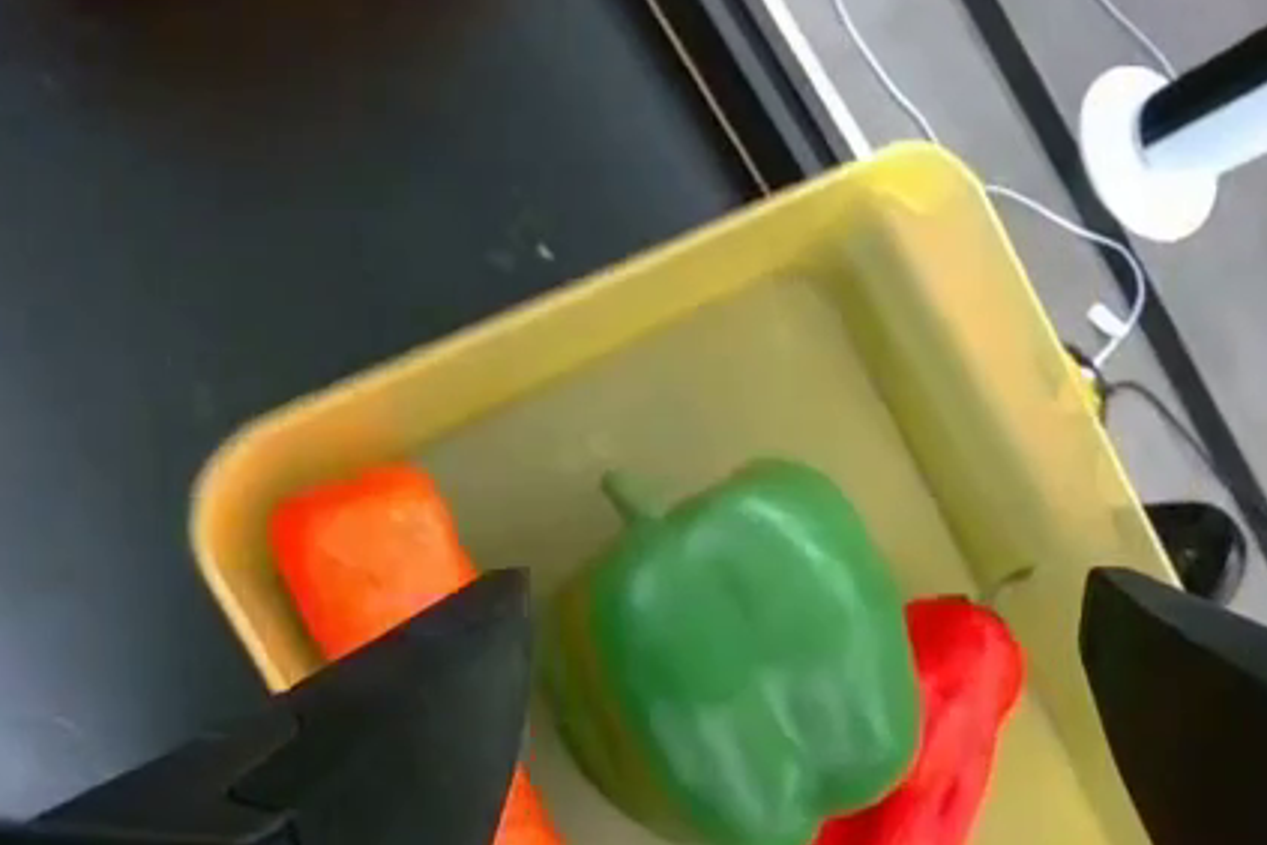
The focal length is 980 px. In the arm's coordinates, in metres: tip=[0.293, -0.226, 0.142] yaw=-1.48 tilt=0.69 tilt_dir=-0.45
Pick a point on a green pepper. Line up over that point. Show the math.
Green pepper: at (732, 657)
Going straight down, the gripper lands at: (616, 641)
Gap right in the image ≈ 0.021 m
Gap up in the image ≈ -0.003 m
Image right, in the arm's axes = (cos(yaw), sin(yaw)) = (cos(-1.48), sin(-1.48)) = (0.091, -0.996)
Image up, in the arm's axes = (-sin(yaw), cos(yaw)) = (0.996, 0.091)
Move = gap right * image right + gap up * image up = 0.021 * (0.091, -0.996) + (-0.003) * (0.996, 0.091) = (-0.001, -0.021) m
Goal = tip + move = (0.293, -0.226) + (-0.001, -0.021) = (0.292, -0.247) m
Length of the move = sqrt((-0.001)^2 + (-0.021)^2) = 0.021 m
Lined up before moving (within 0.02 m)? 0.021 >= 0.02, so no
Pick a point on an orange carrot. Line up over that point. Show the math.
Orange carrot: at (372, 570)
Going straight down, the gripper lands at: (616, 641)
Gap right in the image ≈ -0.044 m
Gap up in the image ≈ 0.013 m
Image right, in the arm's axes = (cos(yaw), sin(yaw)) = (cos(-1.48), sin(-1.48)) = (0.091, -0.996)
Image up, in the arm's axes = (-sin(yaw), cos(yaw)) = (0.996, 0.091)
Move = gap right * image right + gap up * image up = -0.044 * (0.091, -0.996) + 0.013 * (0.996, 0.091) = (0.009, 0.045) m
Goal = tip + move = (0.293, -0.226) + (0.009, 0.045) = (0.302, -0.181) m
Length of the move = sqrt(0.009^2 + 0.045^2) = 0.046 m
Lined up before moving (within 0.02 m)? 0.046 >= 0.02, so no
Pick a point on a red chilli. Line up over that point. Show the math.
Red chilli: at (915, 828)
Going straight down, the gripper lands at: (616, 641)
Gap right in the image ≈ 0.086 m
Gap up in the image ≈ -0.043 m
Image right, in the arm's axes = (cos(yaw), sin(yaw)) = (cos(-1.48), sin(-1.48)) = (0.091, -0.996)
Image up, in the arm's axes = (-sin(yaw), cos(yaw)) = (0.996, 0.091)
Move = gap right * image right + gap up * image up = 0.086 * (0.091, -0.996) + (-0.043) * (0.996, 0.091) = (-0.035, -0.090) m
Goal = tip + move = (0.293, -0.226) + (-0.035, -0.090) = (0.258, -0.316) m
Length of the move = sqrt((-0.035)^2 + (-0.090)^2) = 0.097 m
Lined up before moving (within 0.02 m)? 0.097 >= 0.02, so no
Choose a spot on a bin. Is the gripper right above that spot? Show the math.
Bin: at (989, 253)
Going straight down, the gripper lands at: (616, 641)
Gap right in the image ≈ 0.090 m
Gap up in the image ≈ 0.095 m
Image right, in the arm's axes = (cos(yaw), sin(yaw)) = (cos(-1.48), sin(-1.48)) = (0.091, -0.996)
Image up, in the arm's axes = (-sin(yaw), cos(yaw)) = (0.996, 0.091)
Move = gap right * image right + gap up * image up = 0.090 * (0.091, -0.996) + 0.095 * (0.996, 0.091) = (0.103, -0.081) m
Goal = tip + move = (0.293, -0.226) + (0.103, -0.081) = (0.396, -0.307) m
Length of the move = sqrt(0.103^2 + (-0.081)^2) = 0.131 m
Lined up (within 0.02 m)? 0.131 >= 0.02, so no
